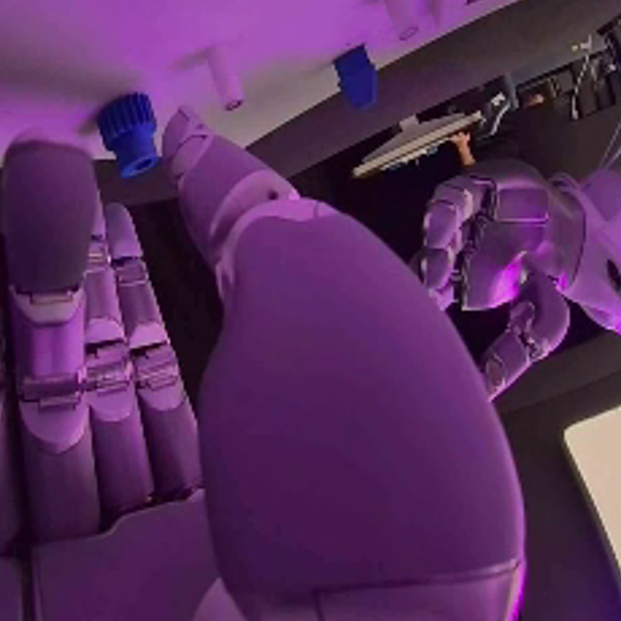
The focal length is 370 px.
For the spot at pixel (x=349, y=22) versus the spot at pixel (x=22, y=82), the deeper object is the spot at pixel (x=349, y=22).
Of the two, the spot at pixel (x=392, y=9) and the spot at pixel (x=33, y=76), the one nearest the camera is the spot at pixel (x=33, y=76).
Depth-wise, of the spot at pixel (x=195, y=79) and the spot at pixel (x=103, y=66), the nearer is the spot at pixel (x=103, y=66).
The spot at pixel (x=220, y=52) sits 12.3 cm from the camera.
